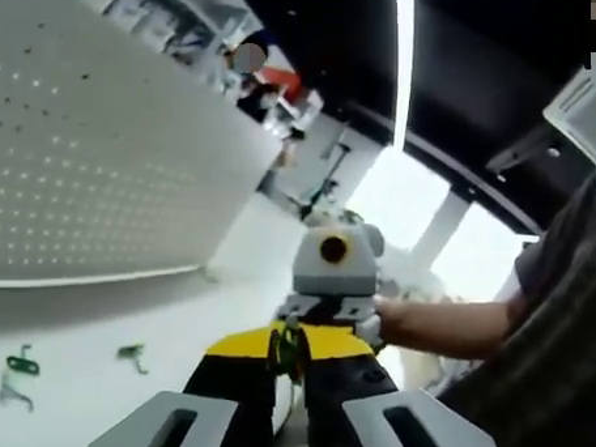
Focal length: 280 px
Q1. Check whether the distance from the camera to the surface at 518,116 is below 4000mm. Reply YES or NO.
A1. YES

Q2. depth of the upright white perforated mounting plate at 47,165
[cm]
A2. 21.3cm

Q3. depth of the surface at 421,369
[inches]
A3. 113.2in

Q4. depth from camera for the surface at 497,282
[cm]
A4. 461.8cm

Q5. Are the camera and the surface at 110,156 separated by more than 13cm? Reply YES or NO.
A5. YES

